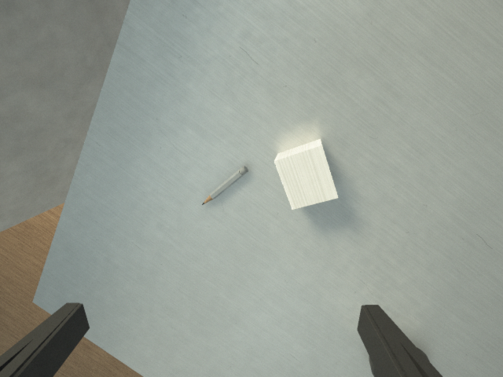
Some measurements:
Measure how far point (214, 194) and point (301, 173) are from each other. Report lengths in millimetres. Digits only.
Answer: 133
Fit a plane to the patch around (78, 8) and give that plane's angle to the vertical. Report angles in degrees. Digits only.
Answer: 0
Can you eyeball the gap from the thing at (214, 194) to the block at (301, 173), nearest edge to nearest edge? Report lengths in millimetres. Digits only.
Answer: 45
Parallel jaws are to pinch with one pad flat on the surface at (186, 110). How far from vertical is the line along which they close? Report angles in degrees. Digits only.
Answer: 0
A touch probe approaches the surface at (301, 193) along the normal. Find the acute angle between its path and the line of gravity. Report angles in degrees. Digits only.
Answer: 0
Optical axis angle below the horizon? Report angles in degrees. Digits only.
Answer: 64
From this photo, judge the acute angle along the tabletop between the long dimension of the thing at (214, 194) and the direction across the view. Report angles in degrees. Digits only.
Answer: 42
